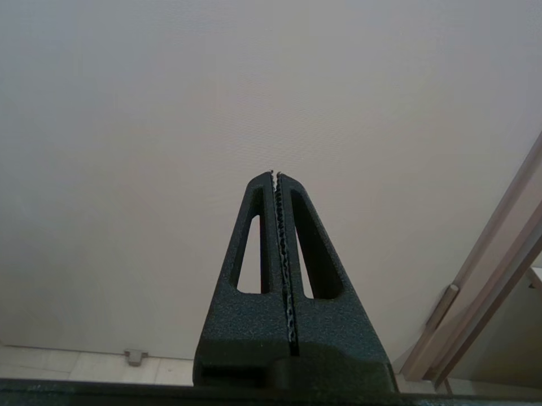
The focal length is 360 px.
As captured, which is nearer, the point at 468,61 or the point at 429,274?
the point at 468,61

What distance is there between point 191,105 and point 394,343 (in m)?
0.637

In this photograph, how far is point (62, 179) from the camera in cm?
52.6

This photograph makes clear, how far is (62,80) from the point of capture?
0.440m

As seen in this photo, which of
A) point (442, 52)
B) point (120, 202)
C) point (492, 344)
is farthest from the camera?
point (492, 344)

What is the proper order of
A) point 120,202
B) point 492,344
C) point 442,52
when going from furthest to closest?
point 492,344, point 120,202, point 442,52

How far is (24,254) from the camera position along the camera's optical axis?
24.50 inches

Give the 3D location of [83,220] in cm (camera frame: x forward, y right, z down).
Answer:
(57.4, -30.9, 2.9)

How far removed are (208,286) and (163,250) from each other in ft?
0.381

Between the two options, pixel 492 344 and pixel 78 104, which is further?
pixel 492 344

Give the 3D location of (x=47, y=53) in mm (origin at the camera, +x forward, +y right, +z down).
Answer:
(420, -273, -184)

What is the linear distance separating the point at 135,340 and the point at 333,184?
56.4 centimetres

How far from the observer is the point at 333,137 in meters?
0.488

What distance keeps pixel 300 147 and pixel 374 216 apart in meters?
0.167

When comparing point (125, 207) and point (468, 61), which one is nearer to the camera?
point (468, 61)

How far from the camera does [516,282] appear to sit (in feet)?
2.143

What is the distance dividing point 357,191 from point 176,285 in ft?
1.201

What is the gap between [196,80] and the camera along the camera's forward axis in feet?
1.446

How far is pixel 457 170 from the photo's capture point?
51.7cm

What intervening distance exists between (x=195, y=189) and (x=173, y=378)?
1.598 ft

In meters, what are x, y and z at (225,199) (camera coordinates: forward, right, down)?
(0.547, -0.070, -0.005)

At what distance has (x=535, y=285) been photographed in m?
0.622

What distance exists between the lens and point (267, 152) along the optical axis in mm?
501
